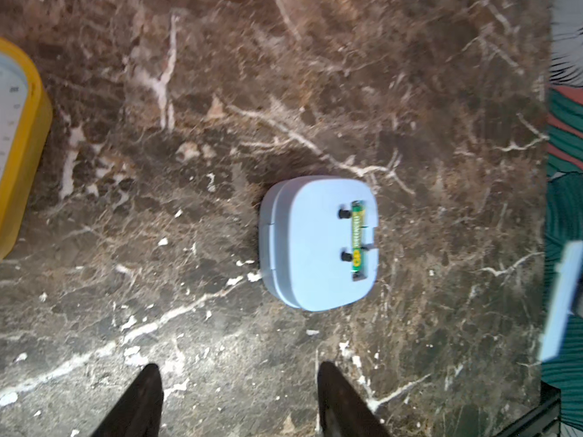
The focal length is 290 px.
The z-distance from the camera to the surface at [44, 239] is 0.141 m.
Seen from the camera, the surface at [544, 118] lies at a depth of 0.559 m.
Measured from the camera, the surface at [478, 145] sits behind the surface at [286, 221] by 0.234 m.
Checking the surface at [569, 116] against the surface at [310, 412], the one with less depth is the surface at [310, 412].
